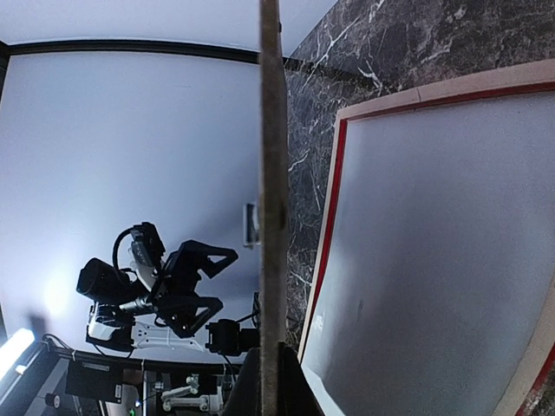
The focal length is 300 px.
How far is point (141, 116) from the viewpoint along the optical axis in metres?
0.777

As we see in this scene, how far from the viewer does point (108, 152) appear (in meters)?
0.766

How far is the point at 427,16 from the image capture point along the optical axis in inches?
8.94

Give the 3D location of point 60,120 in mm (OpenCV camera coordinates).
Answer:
(-632, -265, 717)

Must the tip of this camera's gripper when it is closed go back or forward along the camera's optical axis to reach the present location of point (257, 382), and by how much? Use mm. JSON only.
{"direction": "back", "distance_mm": 22}

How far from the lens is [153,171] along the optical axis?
800 mm

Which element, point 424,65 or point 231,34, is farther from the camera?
point 231,34

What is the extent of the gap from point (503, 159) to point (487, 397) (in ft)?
0.545

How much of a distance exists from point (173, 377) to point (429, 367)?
1179 millimetres

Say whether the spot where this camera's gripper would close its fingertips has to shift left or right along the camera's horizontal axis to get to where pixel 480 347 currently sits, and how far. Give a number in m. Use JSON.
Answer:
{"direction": "right", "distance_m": 0.149}

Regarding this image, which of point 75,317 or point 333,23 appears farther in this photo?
point 75,317

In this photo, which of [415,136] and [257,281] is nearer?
[415,136]

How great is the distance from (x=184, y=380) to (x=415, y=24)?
5.247ft

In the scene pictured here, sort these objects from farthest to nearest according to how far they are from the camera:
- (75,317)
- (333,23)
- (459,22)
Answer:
(75,317) > (333,23) > (459,22)

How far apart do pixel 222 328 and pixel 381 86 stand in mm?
607

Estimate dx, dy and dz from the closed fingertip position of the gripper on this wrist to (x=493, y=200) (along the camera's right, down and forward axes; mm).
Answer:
(156, -58, 73)

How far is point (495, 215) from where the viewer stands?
16.4cm

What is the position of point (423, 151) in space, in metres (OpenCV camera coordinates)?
(0.140, -0.052, 0.243)

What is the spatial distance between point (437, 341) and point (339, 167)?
25.6cm

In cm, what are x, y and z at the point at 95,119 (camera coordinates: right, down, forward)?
(-51.1, -26.3, 74.5)

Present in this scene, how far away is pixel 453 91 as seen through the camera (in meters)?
0.186

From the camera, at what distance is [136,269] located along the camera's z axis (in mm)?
347

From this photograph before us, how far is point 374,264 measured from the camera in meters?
0.307

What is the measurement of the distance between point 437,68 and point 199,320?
0.380m

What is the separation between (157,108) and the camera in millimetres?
784

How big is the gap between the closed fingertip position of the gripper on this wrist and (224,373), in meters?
0.971

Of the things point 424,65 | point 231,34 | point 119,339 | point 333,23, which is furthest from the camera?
point 231,34
